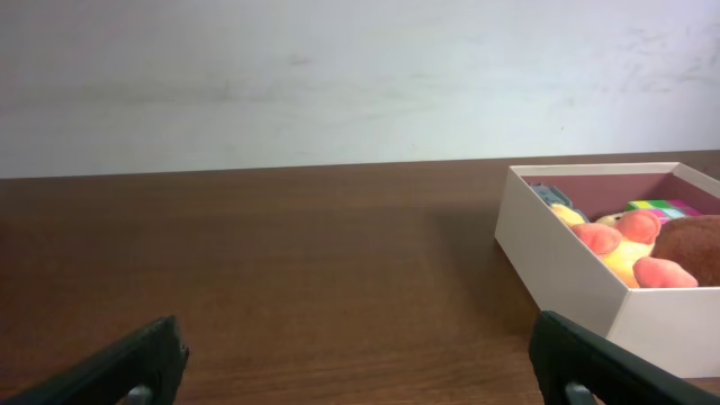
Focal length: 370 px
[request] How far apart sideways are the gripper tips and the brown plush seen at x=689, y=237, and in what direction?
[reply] right by 26.9 cm
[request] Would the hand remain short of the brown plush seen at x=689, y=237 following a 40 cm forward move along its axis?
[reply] nope
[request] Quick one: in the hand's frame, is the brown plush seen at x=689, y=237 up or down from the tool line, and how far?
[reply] down by 8.4 cm
